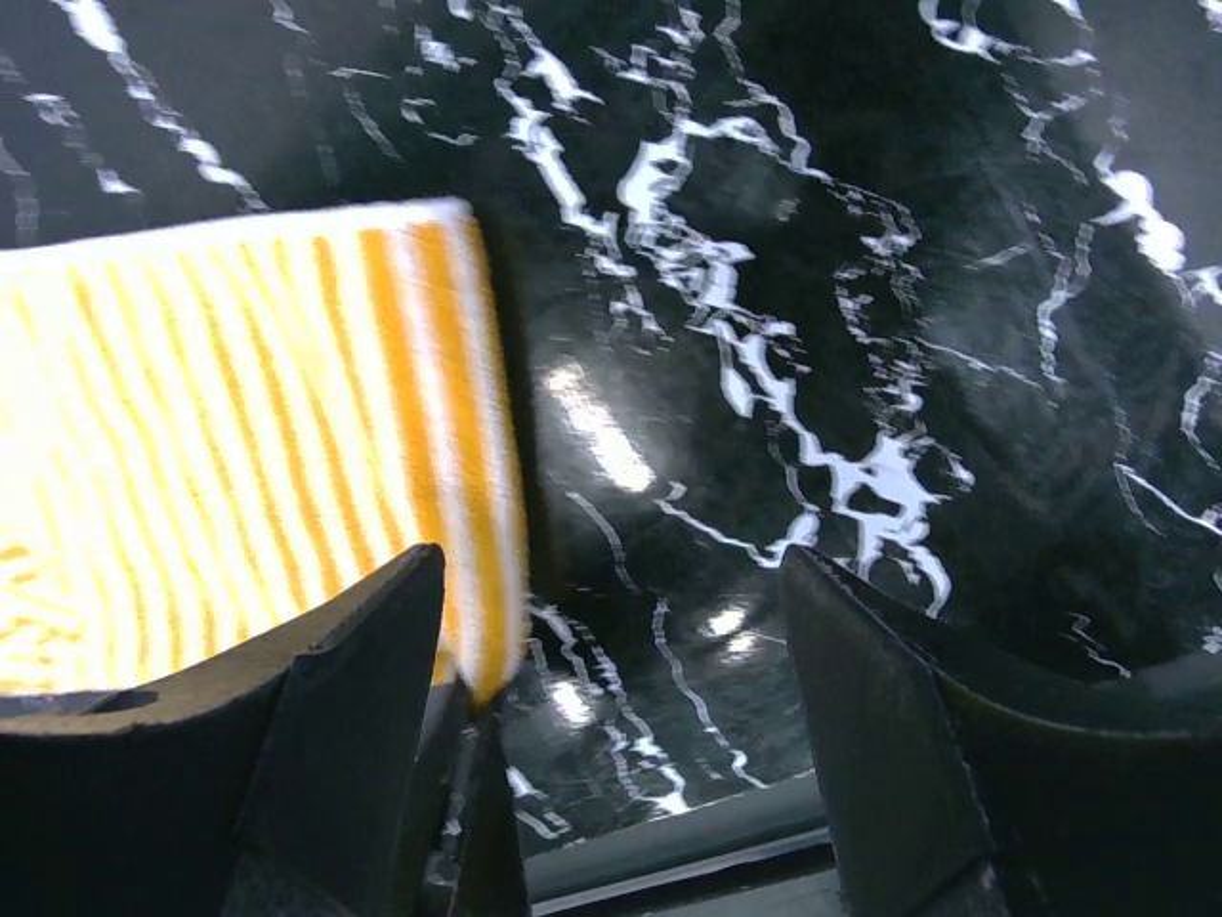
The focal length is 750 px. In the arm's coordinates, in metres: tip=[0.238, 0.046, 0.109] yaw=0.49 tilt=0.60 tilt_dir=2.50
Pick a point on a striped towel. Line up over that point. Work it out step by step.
Striped towel: pixel (210, 419)
Where the gripper would land: (701, 426)
Error right in the image ~ -0.172 m
Error up in the image ~ -0.004 m
Image right, in the arm's axes = (cos(yaw), sin(yaw)) = (cos(0.49), sin(0.49)) = (0.882, 0.471)
Image up, in the arm's axes = (-sin(yaw), cos(yaw)) = (-0.471, 0.882)
Move = error right * image right + error up * image up = -0.172 * (0.882, 0.471) + (-0.004) * (-0.471, 0.882) = (-0.150, -0.085) m
Goal = tip + move = (0.238, 0.046) + (-0.150, -0.085) = (0.088, -0.039) m
Distance to move = sqrt((-0.150)**2 + (-0.085)**2) = 0.172 m
Lined up to begin with (within 0.02 m)? 0.172 >= 0.02, so no
